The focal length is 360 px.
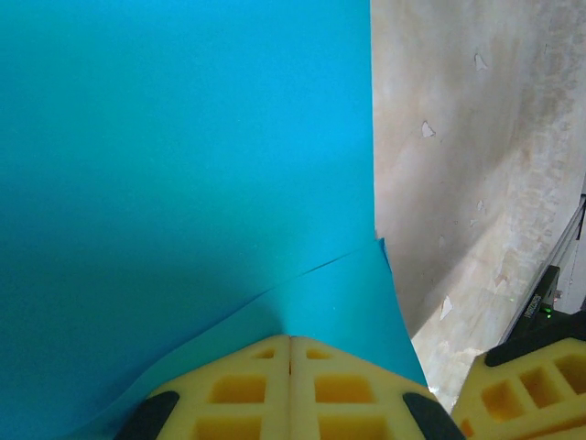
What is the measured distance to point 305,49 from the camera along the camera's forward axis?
81mm

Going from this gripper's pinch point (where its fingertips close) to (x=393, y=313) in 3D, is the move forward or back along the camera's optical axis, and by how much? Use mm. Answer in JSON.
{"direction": "forward", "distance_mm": 37}

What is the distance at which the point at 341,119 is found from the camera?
0.311 ft

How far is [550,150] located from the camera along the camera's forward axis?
0.296 metres

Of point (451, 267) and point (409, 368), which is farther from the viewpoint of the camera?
point (451, 267)

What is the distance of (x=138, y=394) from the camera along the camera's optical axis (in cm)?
6.6

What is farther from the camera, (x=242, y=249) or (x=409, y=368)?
(x=409, y=368)

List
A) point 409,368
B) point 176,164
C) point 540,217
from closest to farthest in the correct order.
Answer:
point 176,164, point 409,368, point 540,217

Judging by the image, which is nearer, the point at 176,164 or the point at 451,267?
the point at 176,164

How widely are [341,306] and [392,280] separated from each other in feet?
0.091

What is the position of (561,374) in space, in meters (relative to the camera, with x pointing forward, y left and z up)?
(0.110, -0.085, -0.047)

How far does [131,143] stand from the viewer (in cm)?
5.9

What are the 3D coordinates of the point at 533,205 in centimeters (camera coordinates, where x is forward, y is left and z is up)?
(28.6, -19.8, 1.4)

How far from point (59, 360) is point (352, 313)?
8.1 centimetres

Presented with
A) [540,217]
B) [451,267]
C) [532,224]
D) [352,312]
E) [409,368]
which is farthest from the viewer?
[540,217]

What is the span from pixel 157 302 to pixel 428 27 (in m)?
0.117

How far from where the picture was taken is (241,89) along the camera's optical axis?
7.2 cm

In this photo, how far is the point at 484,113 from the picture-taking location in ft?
0.558

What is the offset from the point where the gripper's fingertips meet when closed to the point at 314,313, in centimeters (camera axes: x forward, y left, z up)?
(0.8, -0.7, 0.9)

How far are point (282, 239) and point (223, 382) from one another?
0.034 metres

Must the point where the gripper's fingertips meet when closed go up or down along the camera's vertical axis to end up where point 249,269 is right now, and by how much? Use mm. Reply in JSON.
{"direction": "up", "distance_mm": 24}

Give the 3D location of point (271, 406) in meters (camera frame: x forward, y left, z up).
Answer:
(0.060, 0.003, -0.031)

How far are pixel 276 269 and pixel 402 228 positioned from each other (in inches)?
2.49

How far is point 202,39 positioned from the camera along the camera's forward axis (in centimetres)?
6.4

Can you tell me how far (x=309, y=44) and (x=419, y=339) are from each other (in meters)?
0.138

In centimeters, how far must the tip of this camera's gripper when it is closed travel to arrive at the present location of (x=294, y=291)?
1.7

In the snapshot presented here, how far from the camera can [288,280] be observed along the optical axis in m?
0.092
